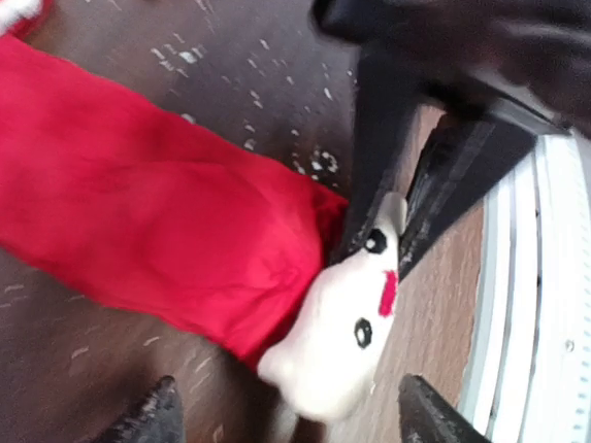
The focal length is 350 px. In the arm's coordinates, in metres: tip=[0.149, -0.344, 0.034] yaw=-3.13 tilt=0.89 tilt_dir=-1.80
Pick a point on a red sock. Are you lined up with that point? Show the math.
Red sock: at (183, 228)
Going straight down, the gripper lands at: (290, 395)
Offset right in the picture ~ -0.035 m
Offset up in the picture ~ 0.051 m
Picture right, in the arm's axes = (cos(yaw), sin(yaw)) = (cos(-3.13), sin(-3.13)) = (-1.000, -0.012)
Picture up, in the arm's axes = (-sin(yaw), cos(yaw)) = (0.012, -1.000)
Move = offset right * picture right + offset up * picture up = -0.035 * (-1.000, -0.012) + 0.051 * (0.012, -1.000) = (0.036, -0.051) m
Target = tip + move = (0.149, -0.344) + (0.036, -0.051) = (0.185, -0.395) m
Distance to move = sqrt(0.036**2 + (-0.051)**2) = 0.062 m
Lined up (within 0.02 m)? 0.062 >= 0.02, so no
